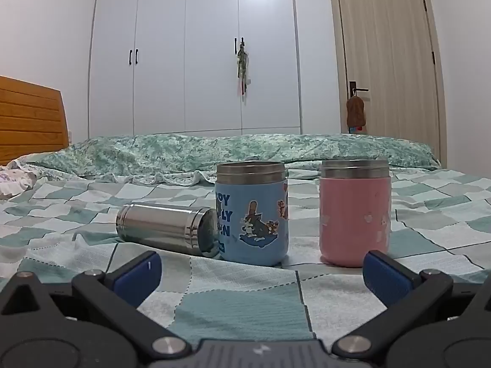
Q1. The pink cup at pixel (354, 213) stays put; if you carried the blue cartoon cup at pixel (252, 214) there, would you move it right or left across the image?
A1. Right.

Q2. For the bare steel cup at pixel (165, 228), the stationary target, which direction must the blue cartoon cup at pixel (252, 214) be moved horizontally in the image?
A2. Left.

Q3. Looking at the gripper camera image, is the pink cup at pixel (354, 213) wider than 61 mm?
A3. Yes.

